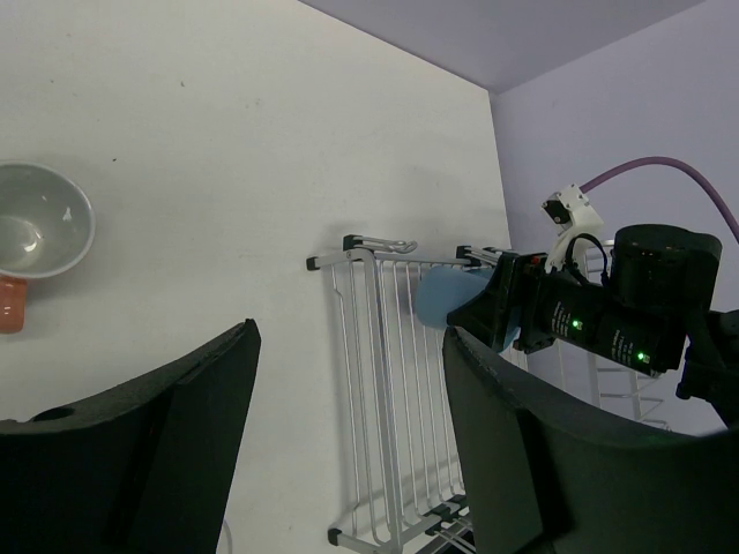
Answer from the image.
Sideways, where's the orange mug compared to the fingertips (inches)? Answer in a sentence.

The lateral shift required before the jaws line up with the orange mug is 8.5 in left.

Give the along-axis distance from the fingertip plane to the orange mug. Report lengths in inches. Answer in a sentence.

Measured along the approach axis, the fingertips are short of the orange mug by 5.7 in.

